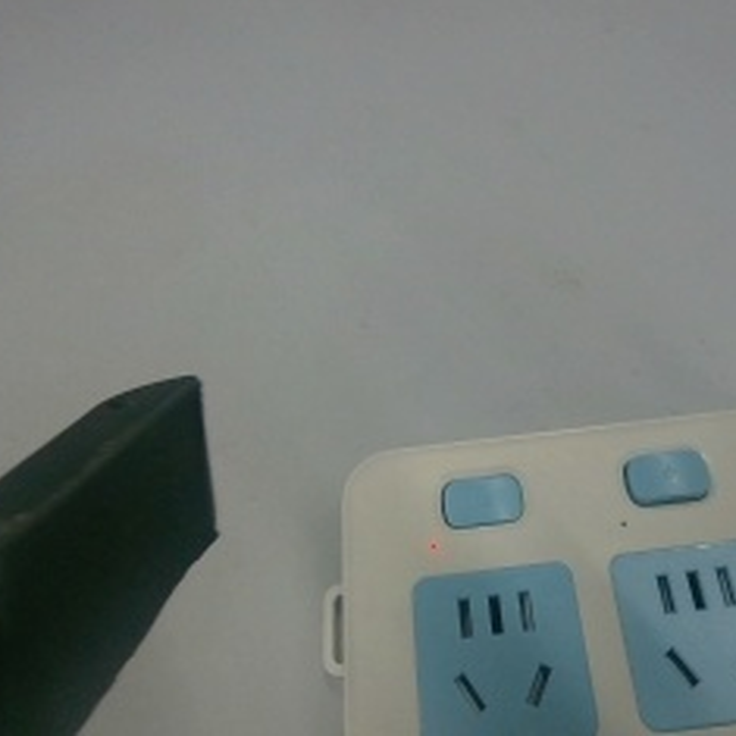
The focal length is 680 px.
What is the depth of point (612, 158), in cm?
25.3
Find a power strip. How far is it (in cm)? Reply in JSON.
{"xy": [612, 580], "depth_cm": 14.3}
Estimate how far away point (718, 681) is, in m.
0.132
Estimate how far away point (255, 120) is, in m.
0.276
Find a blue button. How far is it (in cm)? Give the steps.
Pixel: (668, 477)
Opposite edges: (629, 483), (706, 472)
Size in the image = √((706 - 629)² + (483 - 472)²) = 78 px
Actual size ≈ 1.8 cm
Distance = focal length × actual size / size in the image = 680 × 1.8 / 78 = 15.7 cm
